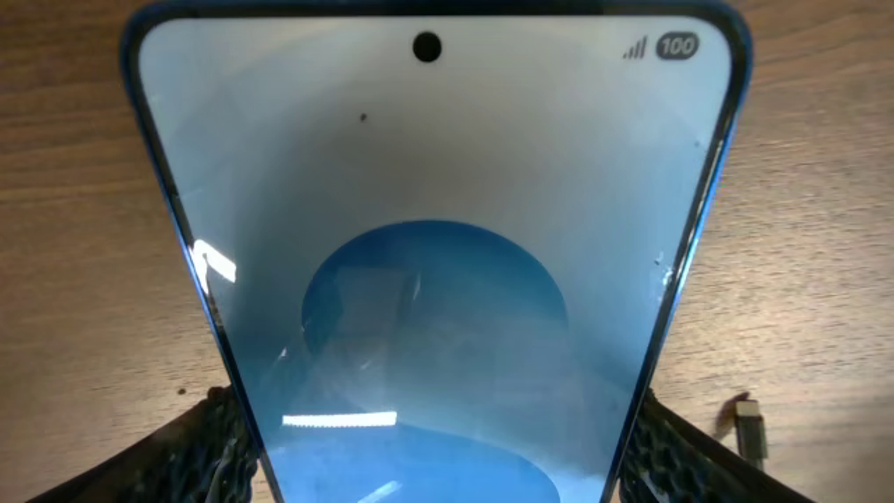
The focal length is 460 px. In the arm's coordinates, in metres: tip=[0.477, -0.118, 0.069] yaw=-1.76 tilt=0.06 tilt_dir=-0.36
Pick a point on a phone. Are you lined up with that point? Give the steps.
Phone: at (439, 162)
Spot straight below the gripper: (443, 413)
Error right in the image ≈ 0.000 m
Error up in the image ≈ 0.055 m
Image right, in the arm's axes = (cos(yaw), sin(yaw)) = (cos(-1.76), sin(-1.76)) = (-0.188, -0.982)
Image up, in the arm's axes = (-sin(yaw), cos(yaw)) = (0.982, -0.188)
Move = error right × image right + error up × image up = 0.000 × (-0.188, -0.982) + 0.055 × (0.982, -0.188) = (0.054, -0.010) m
Goal = tip + move = (0.477, -0.118) + (0.054, -0.010) = (0.531, -0.128) m
Length of the move = √(0.054² + (-0.010)²) = 0.055 m
Lined up (within 0.02 m)? 0.055 ≥ 0.02, so no
